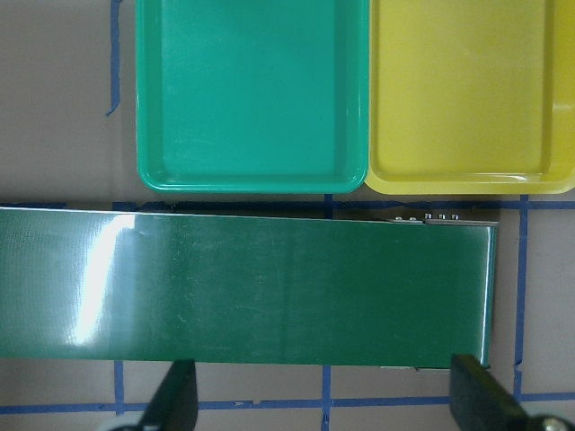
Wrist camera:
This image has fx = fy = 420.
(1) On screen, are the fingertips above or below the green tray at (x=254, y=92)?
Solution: below
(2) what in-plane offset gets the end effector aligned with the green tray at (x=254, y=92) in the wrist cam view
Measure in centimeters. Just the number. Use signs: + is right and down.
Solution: (-5.2, -16.2)
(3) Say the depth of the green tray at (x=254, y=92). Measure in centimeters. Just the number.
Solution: 47.4
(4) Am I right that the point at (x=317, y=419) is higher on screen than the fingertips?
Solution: no
